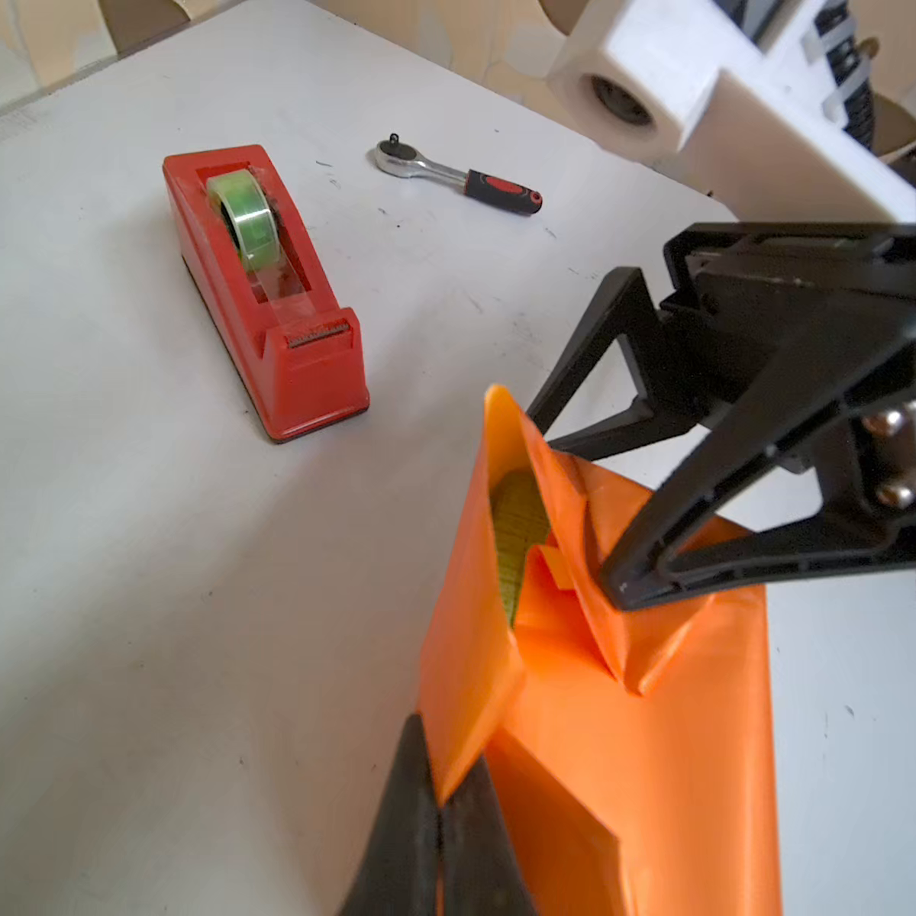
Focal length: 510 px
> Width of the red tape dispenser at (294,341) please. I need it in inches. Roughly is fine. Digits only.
3
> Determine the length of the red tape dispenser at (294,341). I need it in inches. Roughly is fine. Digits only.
6
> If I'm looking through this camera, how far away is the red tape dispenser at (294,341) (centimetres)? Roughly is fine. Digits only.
24
